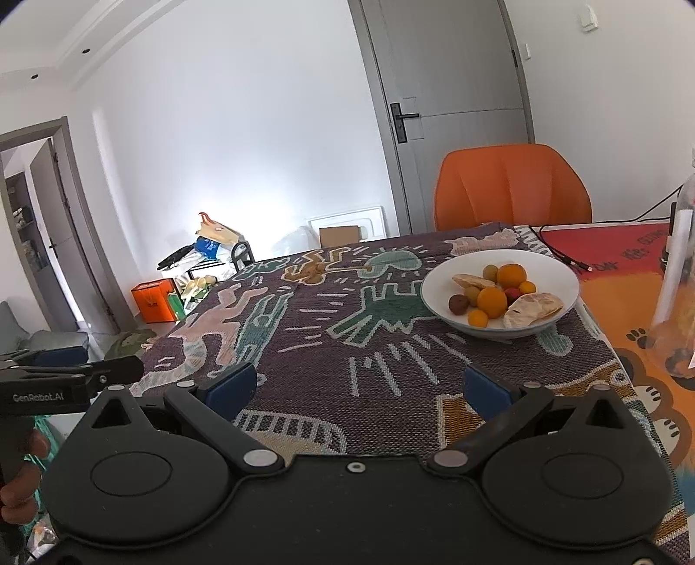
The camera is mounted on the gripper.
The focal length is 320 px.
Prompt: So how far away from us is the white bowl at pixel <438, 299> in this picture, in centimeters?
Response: It's about 40.3 cm away.

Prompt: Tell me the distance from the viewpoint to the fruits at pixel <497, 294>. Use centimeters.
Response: The depth is 36.1 cm.

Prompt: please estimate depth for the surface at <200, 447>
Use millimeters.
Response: About 56 mm.

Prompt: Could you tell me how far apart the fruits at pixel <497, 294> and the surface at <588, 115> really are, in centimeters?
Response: About 112.8 cm.

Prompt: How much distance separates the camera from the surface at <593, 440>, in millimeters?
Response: The surface at <593, 440> sits about 52 mm away.

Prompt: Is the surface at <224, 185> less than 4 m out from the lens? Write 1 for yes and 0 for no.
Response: 1

